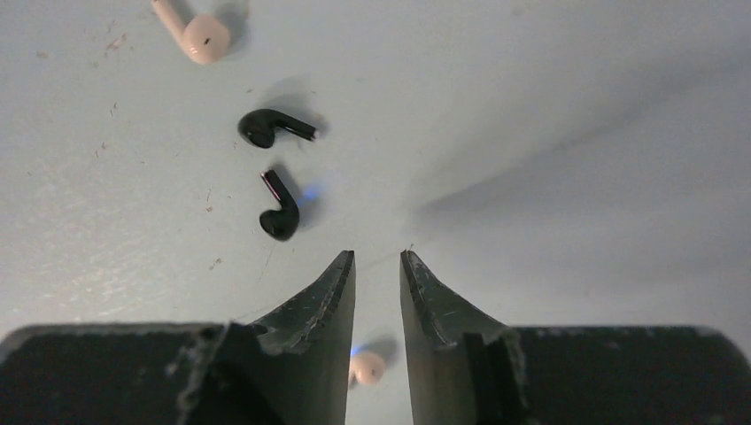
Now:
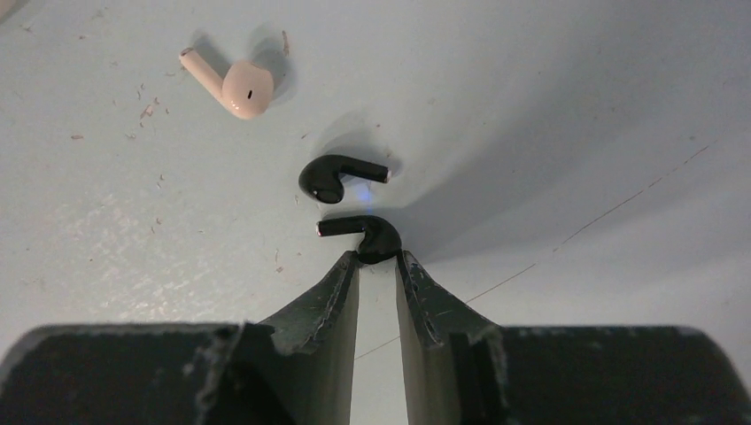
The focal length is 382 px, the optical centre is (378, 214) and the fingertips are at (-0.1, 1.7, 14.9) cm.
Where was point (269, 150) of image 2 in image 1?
[217, 97]
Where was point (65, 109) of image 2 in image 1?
[37, 28]
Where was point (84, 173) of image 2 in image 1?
[42, 89]
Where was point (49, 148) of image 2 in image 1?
[12, 60]
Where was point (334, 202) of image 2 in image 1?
[265, 146]
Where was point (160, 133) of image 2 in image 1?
[122, 65]
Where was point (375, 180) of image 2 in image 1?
[304, 137]
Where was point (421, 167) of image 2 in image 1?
[345, 135]
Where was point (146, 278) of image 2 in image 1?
[80, 200]
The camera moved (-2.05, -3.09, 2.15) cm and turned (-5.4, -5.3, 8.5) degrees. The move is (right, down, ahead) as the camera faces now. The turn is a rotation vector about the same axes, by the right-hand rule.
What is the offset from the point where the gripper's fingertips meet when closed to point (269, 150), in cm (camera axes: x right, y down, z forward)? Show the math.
Match in image 1: (217, 97)
Lens distortion: small
With the camera's turn undone = (217, 97) rotated by (5.4, 5.3, -8.5) degrees = (235, 84)
Parallax in y = 84 - 150 = -66 px
Pixels from centre = 84 - 214 = -130 px
Depth = (focal length * move down - pixels from centre * move ahead) / parallax = (382 * (-3.09) - (-130) * 2.15) / (-66) = (-1180.38 - (-279.5)) / (-66) = -900.88 / (-66) = 13.6 cm
Right of the camera = (x - centre x) * depth / focal length = (269 - 378) * 13.6 / 382 = -3.9 cm
Down from the camera = (y - centre y) * depth / focal length = (150 - 214) * 13.6 / 382 = -2.3 cm
Offset = (right, down, depth) - fingertips = (-3.9, -2.3, 13.6) - (-0.1, 1.7, 14.9) = (-3.8, -4.0, -1.3) cm
Between the fingers? no
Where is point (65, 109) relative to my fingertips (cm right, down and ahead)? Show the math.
Match in image 1: (37, 28)
Lens distortion: small
With the camera's turn undone = (37, 28) rotated by (5.4, 5.3, -8.5) degrees = (58, 47)
Parallax in y = 47 - 109 = -62 px
Pixels from centre = 47 - 214 = -167 px
Depth = (focal length * move down - pixels from centre * move ahead) / parallax = (382 * (-3.09) - (-167) * 2.15) / (-62) = (-1180.38 - (-359.05)) / (-62) = -821.33 / (-62) = 13.2 cm
Right of the camera: about -11.0 cm
Down from the camera: about -3.7 cm
Offset = (right, down, depth) - fingertips = (-11.0, -3.7, 13.2) - (-0.1, 1.7, 14.9) = (-10.9, -5.4, -1.7) cm
Between the fingers? no
